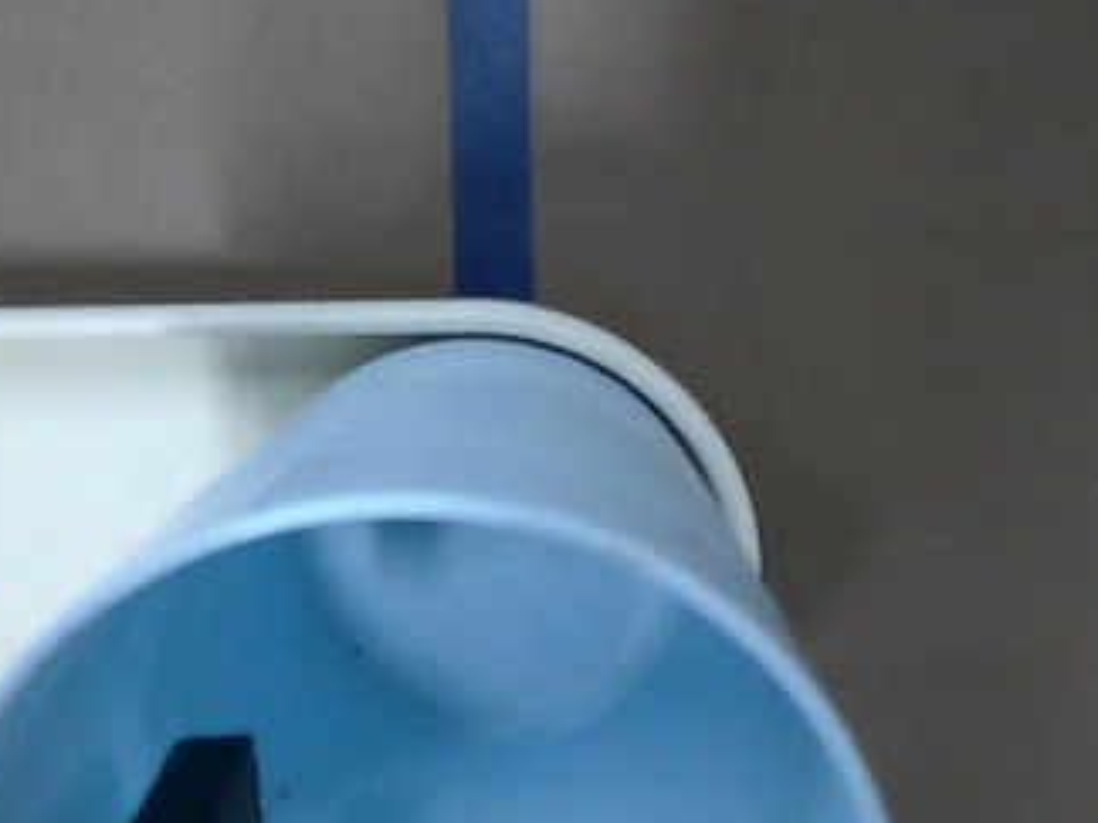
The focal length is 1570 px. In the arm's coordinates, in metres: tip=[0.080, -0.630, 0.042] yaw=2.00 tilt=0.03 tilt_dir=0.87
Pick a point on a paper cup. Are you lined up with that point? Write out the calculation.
Paper cup: pixel (567, 787)
Spot straight below the gripper: (716, 690)
Gap right in the picture ≈ -0.018 m
Gap up in the picture ≈ -0.017 m
Picture right, in the arm's axes = (cos(yaw), sin(yaw)) = (cos(2.00), sin(2.00)) = (-0.416, 0.909)
Picture up, in the arm's axes = (-sin(yaw), cos(yaw)) = (-0.909, -0.416)
Move = gap right × picture right + gap up × picture up = -0.018 × (-0.416, 0.909) + (-0.017) × (-0.909, -0.416) = (0.023, -0.009) m
New position = tip + move = (0.080, -0.630) + (0.023, -0.009) = (0.103, -0.639) m
Distance to move = √(0.023² + (-0.009)²) = 0.025 m
Lined up (within 0.02 m)? 0.025 ≥ 0.02, so no
